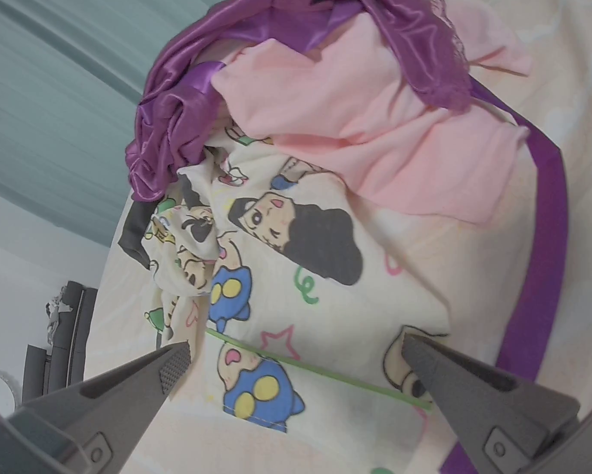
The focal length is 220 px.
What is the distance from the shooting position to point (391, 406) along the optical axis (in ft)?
0.248

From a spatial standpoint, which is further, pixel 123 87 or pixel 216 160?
pixel 123 87

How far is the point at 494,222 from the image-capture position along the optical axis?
0.257 ft

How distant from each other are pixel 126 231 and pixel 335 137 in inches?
8.27

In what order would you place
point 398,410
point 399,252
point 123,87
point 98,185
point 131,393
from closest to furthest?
point 131,393, point 398,410, point 399,252, point 123,87, point 98,185

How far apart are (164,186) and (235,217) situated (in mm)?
103

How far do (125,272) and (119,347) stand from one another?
0.186 m

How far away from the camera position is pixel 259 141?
4.78 inches

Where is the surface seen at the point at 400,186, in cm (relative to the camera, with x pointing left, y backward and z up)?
(-5.4, -10.7, 2.6)

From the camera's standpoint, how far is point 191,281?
14.3 centimetres

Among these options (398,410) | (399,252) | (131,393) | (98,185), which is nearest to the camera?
(131,393)

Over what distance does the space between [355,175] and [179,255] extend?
12.9 centimetres

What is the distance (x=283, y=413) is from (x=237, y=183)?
0.132 metres

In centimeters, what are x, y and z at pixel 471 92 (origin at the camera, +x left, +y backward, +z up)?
(-9.6, -8.8, 7.8)

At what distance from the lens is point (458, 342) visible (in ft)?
0.236

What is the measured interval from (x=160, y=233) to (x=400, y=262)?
6.72 inches

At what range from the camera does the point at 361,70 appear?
8.8 centimetres

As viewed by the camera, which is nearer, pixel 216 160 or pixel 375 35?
pixel 375 35

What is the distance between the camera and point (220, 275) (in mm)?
138

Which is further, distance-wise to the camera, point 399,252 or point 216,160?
point 216,160

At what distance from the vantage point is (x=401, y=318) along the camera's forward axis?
0.089 metres

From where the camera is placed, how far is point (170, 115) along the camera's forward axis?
123mm

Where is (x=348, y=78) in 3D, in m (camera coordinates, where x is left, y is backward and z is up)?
(-0.025, -0.089, 0.073)
